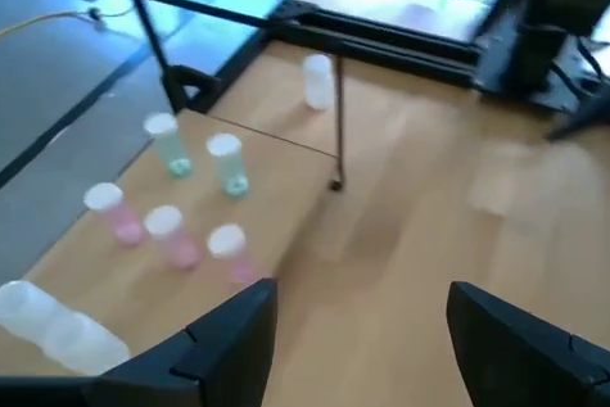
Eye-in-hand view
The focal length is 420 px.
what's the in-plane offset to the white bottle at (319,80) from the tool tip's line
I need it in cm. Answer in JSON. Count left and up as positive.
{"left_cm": 2.2, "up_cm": 5.4}
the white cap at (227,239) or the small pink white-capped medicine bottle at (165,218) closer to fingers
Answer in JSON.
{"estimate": "white cap"}
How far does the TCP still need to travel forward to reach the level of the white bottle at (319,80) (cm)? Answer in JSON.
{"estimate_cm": 43.9}
